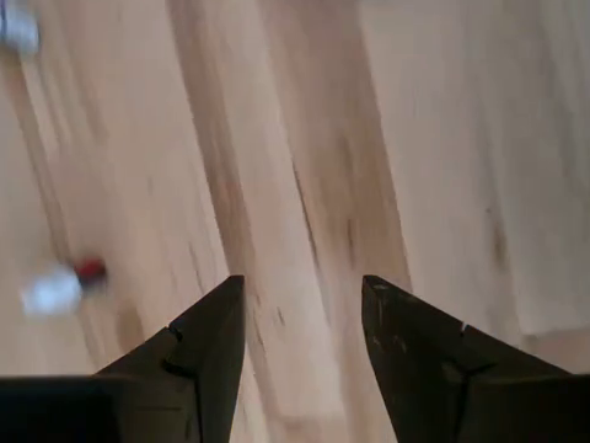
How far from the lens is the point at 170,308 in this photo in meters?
0.21

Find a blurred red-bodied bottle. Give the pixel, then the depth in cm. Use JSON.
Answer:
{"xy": [60, 286], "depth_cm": 18.2}

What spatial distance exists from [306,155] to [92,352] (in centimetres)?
16.8

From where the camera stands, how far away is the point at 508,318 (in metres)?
0.19

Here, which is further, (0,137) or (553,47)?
(0,137)

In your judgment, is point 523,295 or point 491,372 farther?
point 523,295

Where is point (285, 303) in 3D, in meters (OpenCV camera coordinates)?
(-0.005, 0.042, 0.203)

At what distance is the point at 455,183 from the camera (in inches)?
7.33

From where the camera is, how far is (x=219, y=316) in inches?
3.05

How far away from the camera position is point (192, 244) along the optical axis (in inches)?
8.18

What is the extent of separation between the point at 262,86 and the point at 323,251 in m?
0.09

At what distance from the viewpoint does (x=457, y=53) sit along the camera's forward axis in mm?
180

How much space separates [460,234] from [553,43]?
3.49 inches

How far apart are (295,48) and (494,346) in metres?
0.16

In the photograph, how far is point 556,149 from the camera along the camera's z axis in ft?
0.59

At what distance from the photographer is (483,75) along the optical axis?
18.0 centimetres

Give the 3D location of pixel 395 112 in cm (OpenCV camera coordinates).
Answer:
(4.5, -5.0, 18.6)

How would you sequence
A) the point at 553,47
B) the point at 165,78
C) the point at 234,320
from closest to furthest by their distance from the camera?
the point at 234,320
the point at 553,47
the point at 165,78
